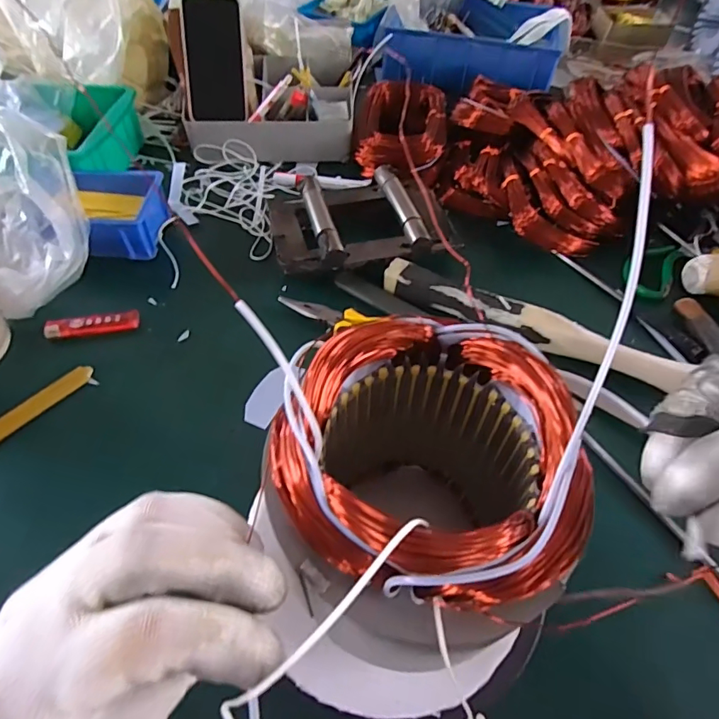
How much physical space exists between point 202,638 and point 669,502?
0.160 metres

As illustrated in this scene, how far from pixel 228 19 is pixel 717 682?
798 millimetres

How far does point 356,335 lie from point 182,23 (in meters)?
0.590

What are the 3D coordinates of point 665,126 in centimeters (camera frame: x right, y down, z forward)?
(38.6, -29.4, 60.3)

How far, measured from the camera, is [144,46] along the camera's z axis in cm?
65.5

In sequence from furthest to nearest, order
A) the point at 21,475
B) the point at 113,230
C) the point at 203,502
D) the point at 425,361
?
the point at 113,230
the point at 21,475
the point at 425,361
the point at 203,502

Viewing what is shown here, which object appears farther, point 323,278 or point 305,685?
point 323,278

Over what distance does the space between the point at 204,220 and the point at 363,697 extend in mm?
513

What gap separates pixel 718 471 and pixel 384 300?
1.215 feet

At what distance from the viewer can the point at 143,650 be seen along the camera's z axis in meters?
0.137

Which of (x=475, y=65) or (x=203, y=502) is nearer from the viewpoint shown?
(x=203, y=502)

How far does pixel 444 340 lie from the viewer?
253 mm

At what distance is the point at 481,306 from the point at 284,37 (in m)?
0.492

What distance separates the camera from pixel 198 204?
1.955 feet

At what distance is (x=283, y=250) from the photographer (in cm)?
51.1

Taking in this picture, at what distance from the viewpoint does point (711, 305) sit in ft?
1.677

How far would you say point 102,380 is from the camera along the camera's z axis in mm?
444

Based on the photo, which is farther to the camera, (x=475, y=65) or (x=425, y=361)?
(x=475, y=65)

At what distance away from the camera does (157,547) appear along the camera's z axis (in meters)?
0.152

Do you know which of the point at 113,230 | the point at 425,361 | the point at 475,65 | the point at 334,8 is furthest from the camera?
the point at 334,8

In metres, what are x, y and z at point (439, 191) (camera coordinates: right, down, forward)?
(0.105, -0.221, 0.627)

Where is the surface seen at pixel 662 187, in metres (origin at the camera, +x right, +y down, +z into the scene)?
(0.360, -0.205, 0.567)

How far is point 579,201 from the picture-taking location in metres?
0.554
